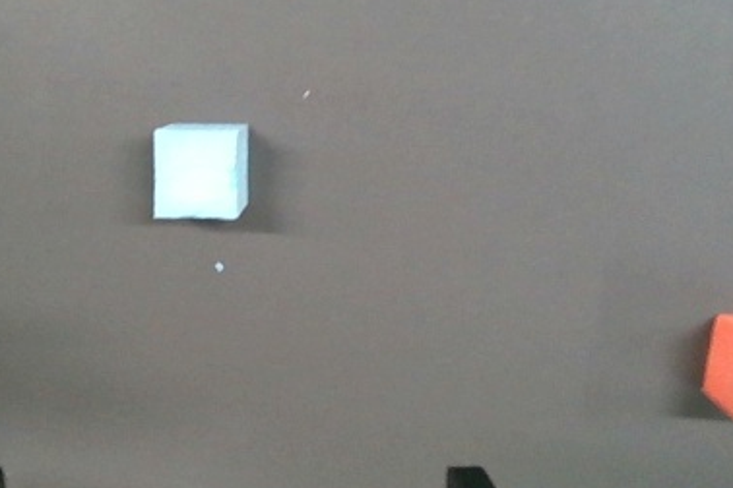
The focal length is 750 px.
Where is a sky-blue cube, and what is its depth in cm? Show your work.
Location: (198, 157)
Edges: (154, 172), (247, 172)
Size in pixels = 247 − 154 = 93 px
True size ≈ 6.4 cm
Distance from the camera = focal length × true size ÷ size in pixels = 750 × 6.4 ÷ 93 = 51.6 cm
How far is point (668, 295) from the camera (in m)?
0.559
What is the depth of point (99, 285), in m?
0.596
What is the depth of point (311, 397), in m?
0.599
